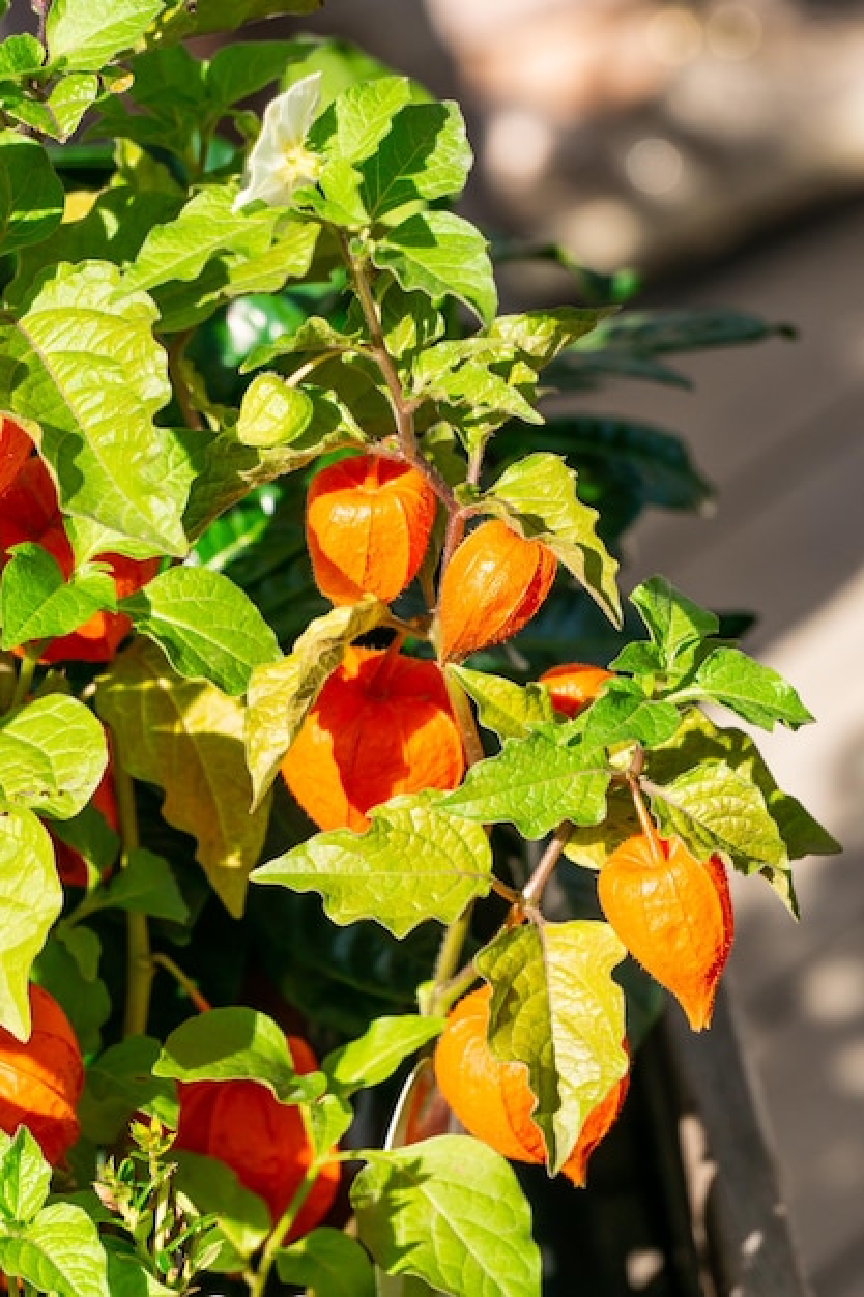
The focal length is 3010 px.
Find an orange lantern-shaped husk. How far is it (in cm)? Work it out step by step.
Position in the image: (260, 1140)
Opposite edges: (202, 1082), (326, 1213)
Apparent span = sqrt((326 - 202)^2 + (1213 - 1082)^2) = 180 px
Physical span: about 5.0 cm
Distance from the camera = focal length * physical span / apparent span = 3010 * 5.0 / 180 = 83.6 cm
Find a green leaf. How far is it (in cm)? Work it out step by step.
Position in the image: (187, 761)
Opposite edges: (129, 647), (241, 912)
Apparent span = sqrt((241 - 129)^2 + (912 - 647)^2) = 288 px
Physical span: about 7.7 cm
Distance from the camera = focal length * physical span / apparent span = 3010 * 7.7 / 288 = 80.5 cm
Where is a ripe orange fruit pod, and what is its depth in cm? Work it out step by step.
Position in the image: (506, 1092)
Opposite edges: (440, 1036), (587, 1163)
Apparent span = sqrt((587 - 440)^2 + (1163 - 1036)^2) = 194 px
Physical span: about 4.7 cm
Distance from the camera = focal length * physical span / apparent span = 3010 * 4.7 / 194 = 72.9 cm
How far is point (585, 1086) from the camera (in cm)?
69.2
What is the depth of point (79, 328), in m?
0.710
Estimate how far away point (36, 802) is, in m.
0.697
